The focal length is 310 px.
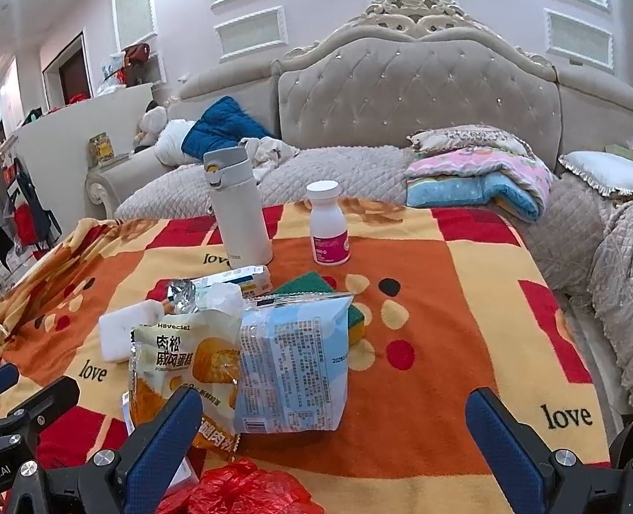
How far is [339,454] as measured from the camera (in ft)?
0.665

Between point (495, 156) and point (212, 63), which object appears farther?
point (212, 63)

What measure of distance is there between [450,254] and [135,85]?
2285 mm

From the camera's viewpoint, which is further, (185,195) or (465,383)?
(185,195)

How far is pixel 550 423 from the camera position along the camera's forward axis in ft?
0.589

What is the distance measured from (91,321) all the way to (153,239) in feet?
0.801

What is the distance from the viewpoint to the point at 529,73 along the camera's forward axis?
43.96 inches

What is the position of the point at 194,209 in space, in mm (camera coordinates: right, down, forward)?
(-508, -210, 1239)

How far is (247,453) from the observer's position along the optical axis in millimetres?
210

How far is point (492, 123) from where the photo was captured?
123.9 cm

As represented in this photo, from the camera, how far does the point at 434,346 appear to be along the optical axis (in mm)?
274

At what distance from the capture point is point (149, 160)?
66.80 inches

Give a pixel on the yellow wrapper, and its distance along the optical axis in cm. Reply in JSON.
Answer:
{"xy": [185, 353], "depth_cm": 19.8}

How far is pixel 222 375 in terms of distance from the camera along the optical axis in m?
0.218

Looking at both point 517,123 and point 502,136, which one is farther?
point 517,123

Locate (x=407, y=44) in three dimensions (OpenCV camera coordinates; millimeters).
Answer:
(425, -1081, 1257)

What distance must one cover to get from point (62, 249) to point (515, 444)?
0.761 metres

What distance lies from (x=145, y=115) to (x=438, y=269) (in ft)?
7.084

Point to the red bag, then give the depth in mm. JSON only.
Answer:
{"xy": [250, 499], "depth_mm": 139}
